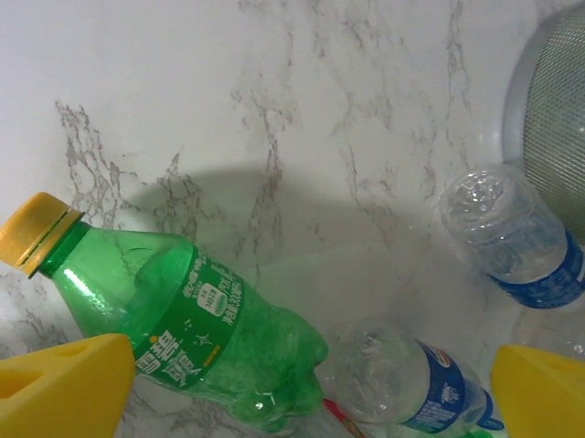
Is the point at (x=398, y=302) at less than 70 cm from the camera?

Yes

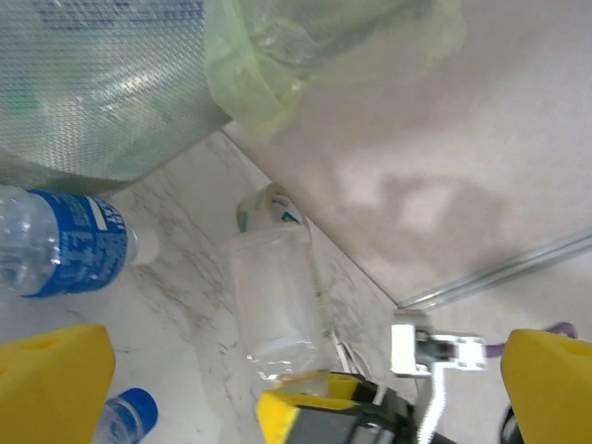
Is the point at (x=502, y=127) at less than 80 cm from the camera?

Yes

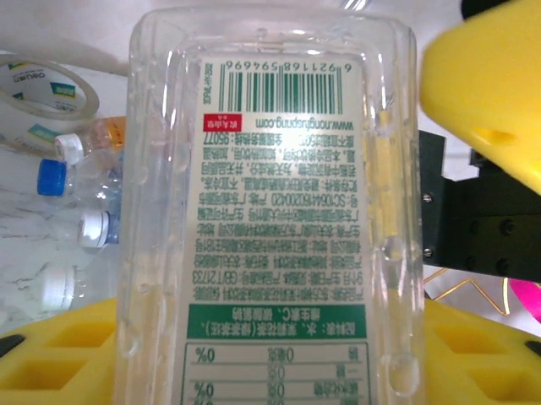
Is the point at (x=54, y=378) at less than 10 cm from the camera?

Yes

